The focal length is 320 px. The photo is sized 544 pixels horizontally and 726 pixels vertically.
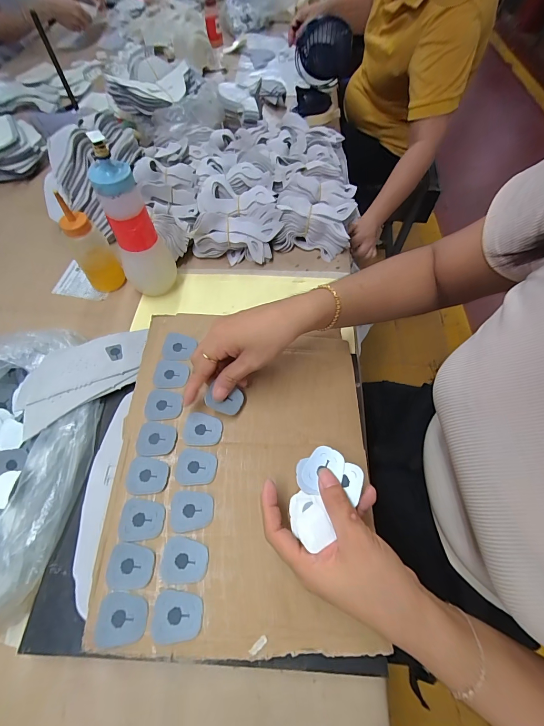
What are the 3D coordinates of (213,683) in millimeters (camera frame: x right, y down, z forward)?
(-51, 275, 275)

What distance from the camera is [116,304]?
1.534 feet

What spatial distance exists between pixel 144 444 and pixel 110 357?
4.98 inches

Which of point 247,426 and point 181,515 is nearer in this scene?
point 181,515

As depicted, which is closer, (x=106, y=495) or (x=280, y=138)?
(x=106, y=495)

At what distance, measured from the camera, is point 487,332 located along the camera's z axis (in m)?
0.26

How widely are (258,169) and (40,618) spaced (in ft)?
2.06

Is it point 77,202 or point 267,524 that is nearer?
point 267,524

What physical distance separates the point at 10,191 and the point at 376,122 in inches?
36.00

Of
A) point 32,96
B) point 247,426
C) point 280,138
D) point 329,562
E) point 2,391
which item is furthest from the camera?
point 32,96

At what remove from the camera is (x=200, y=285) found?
0.49 meters

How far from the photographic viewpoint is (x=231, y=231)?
480mm

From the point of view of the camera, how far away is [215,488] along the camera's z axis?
0.997ft

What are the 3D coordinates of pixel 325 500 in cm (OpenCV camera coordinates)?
(4.2, 11.0, 25.7)

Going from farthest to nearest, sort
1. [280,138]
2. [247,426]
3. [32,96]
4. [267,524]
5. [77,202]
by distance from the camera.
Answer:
[32,96] → [280,138] → [77,202] → [247,426] → [267,524]

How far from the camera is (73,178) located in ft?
1.58

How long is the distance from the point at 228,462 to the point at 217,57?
118.7 centimetres

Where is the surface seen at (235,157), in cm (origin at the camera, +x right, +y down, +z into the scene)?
(-6.6, -36.9, 56.4)

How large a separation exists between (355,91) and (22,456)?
3.829 ft

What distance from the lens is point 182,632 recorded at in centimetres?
25.1

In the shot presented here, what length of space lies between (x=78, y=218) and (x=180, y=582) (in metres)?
0.42

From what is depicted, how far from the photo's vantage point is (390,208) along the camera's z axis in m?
0.77

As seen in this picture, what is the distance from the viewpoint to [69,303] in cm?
47.0
